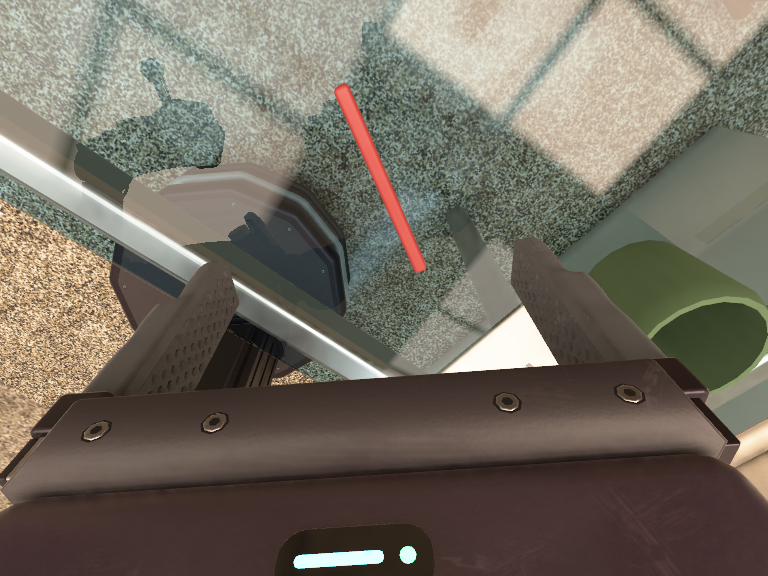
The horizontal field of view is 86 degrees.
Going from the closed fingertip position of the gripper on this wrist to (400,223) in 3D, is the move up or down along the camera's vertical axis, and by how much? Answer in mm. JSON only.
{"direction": "up", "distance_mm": 40}

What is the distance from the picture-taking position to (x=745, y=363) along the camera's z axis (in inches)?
10.89

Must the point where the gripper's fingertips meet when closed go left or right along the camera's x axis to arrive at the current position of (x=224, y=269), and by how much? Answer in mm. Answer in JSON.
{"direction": "left", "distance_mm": 56}

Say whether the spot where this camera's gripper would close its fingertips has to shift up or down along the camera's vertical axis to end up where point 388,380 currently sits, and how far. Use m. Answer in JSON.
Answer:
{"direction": "down", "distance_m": 0.024}

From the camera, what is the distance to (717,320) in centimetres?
30.0

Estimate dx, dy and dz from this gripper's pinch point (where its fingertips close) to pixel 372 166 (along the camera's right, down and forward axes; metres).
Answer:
(-0.003, -0.074, 0.108)

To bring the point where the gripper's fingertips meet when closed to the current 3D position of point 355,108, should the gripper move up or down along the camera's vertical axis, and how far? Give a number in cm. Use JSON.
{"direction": "up", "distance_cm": 10.5}

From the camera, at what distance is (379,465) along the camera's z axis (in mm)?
61

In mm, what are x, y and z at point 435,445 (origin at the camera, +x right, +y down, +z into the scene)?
(8, 24, 64)

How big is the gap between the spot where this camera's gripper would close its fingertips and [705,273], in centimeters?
23.2

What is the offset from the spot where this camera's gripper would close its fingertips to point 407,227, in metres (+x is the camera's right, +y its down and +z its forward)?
(0.022, -0.037, 0.131)

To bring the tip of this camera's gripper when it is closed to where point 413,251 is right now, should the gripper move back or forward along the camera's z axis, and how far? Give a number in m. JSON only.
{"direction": "forward", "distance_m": 0.140}

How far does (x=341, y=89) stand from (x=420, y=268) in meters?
0.134

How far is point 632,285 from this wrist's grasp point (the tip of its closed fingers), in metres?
0.211

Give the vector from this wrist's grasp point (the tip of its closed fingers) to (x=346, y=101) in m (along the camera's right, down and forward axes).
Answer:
(-0.018, -0.108, 0.087)

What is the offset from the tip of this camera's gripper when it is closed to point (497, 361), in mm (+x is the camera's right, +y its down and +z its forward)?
(106, 72, 202)

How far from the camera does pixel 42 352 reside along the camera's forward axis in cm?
131.4

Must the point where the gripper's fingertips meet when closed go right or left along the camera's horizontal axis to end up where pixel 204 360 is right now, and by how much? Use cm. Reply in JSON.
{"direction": "left", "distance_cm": 5.4}
